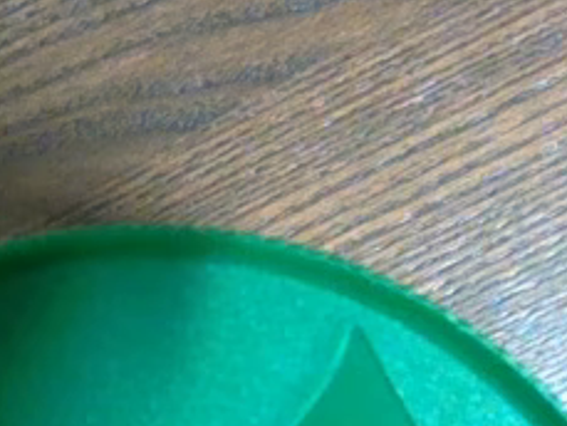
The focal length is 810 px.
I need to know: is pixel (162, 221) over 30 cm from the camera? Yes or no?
no
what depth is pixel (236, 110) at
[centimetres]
about 13.6 cm
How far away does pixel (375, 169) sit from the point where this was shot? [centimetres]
about 13.6 cm
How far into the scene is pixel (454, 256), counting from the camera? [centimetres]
about 13.6 cm
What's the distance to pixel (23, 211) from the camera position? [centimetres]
about 13.3 cm
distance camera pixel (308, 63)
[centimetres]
about 13.7 cm
